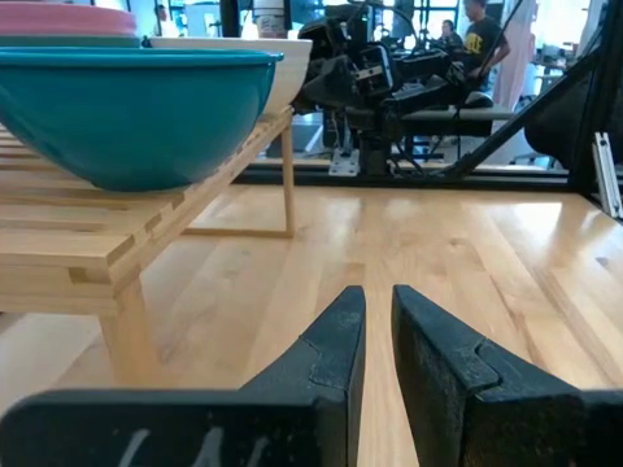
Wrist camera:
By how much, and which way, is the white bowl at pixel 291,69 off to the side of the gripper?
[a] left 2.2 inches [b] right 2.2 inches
[a] left 2.2 inches
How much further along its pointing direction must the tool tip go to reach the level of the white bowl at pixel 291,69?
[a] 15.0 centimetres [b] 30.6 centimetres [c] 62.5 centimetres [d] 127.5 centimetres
[b] 30.6 centimetres
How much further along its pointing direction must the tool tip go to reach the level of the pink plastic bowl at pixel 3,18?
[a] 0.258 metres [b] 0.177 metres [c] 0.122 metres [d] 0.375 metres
[a] 0.258 metres
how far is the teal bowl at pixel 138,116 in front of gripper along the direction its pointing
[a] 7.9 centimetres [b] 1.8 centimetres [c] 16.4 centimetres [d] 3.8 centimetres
[a] 7.9 centimetres
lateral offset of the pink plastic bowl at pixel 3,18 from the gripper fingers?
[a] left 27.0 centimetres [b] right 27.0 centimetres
[a] left 27.0 centimetres
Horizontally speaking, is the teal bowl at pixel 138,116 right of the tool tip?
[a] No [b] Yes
[a] No
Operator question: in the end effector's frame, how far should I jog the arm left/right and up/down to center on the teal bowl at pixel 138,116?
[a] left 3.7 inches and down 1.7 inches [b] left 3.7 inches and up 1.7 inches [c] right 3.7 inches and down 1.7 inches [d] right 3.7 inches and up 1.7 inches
[b] left 3.7 inches and up 1.7 inches
